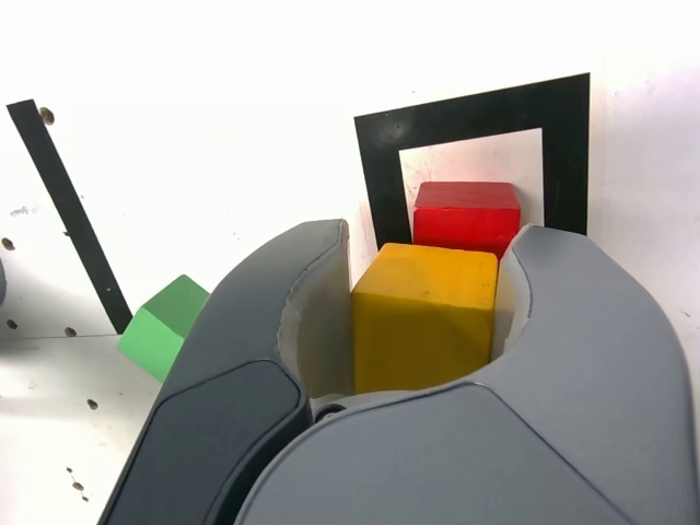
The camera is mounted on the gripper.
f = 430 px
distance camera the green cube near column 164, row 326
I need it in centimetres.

22 centimetres

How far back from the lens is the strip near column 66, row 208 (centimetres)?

25 centimetres

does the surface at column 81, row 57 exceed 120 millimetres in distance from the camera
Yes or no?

Yes

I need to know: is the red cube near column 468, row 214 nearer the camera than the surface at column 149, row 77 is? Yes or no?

Yes

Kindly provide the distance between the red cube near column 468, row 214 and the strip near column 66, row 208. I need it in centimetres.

23 centimetres

